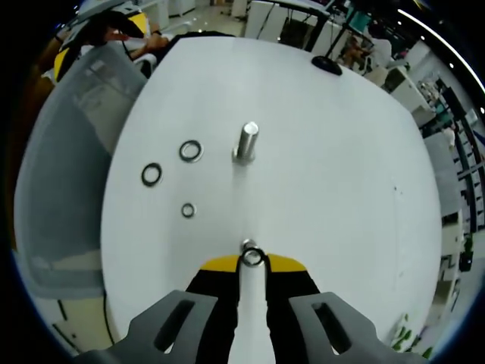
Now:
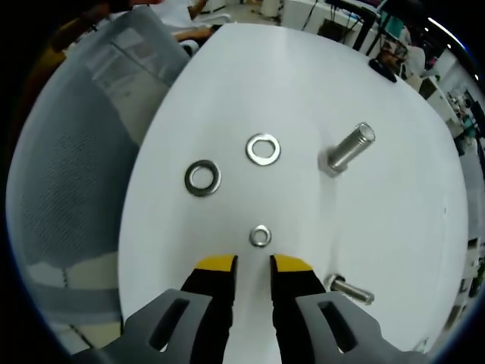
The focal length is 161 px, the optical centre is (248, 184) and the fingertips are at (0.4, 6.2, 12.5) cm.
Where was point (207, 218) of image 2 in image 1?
[155, 200]
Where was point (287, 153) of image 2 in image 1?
[209, 151]
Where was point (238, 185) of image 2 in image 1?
[175, 177]
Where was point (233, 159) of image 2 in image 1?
[171, 159]
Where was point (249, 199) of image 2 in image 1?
[181, 185]
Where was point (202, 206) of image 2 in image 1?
[152, 193]
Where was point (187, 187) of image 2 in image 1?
[143, 181]
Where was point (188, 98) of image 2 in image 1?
[144, 116]
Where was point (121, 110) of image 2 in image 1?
[96, 126]
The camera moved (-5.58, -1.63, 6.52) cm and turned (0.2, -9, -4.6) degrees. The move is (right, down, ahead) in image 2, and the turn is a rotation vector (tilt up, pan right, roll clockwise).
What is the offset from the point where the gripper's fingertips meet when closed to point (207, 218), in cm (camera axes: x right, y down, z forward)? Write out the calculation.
Match in image 1: (155, 200)
Lens distortion: significant, but it mostly cancels in the depth
With the camera's turn undone = (155, 200) rotated by (-0.2, 9, 4.6) degrees = (185, 193)
Disparity in y = 193 − 218 = -25 px
Pixels from centre = 193 − 184 = 9 px
Depth = (focal length × move down − pixels from centre × move ahead) ÷ disparity = (161 × (-1.63) − 9 × 6.52) ÷ (-25) = (-262.43 − 58.68) ÷ (-25) = -321.11 ÷ (-25) = 12.8 cm
Right of the camera ≈ -3.4 cm
Down from the camera ≈ 2.8 cm
Offset = (right, down, depth) − fingertips = (-3.4, 2.8, 12.8) − (0.4, 6.2, 12.5) = (-3.8, -3.4, 0.3) cm
Between the fingers? no
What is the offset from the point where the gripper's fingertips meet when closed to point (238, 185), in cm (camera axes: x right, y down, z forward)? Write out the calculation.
Match in image 1: (175, 177)
Lens distortion: too large to triangulate
Estimated depth ≈ 14.7 cm
Right of the camera = (x − centre x) × depth ÷ focal length = (238 − 248) × 14.7 ÷ 161 = -0.9 cm
Down from the camera = (y − centre y) × depth ÷ focal length = (185 − 184) × 14.7 ÷ 161 = 0.1 cm
Offset = (right, down, depth) − fingertips = (-0.9, 0.1, 14.7) − (0.4, 6.2, 12.5) = (-1.3, -6.1, 2.2) cm
Between the fingers? no
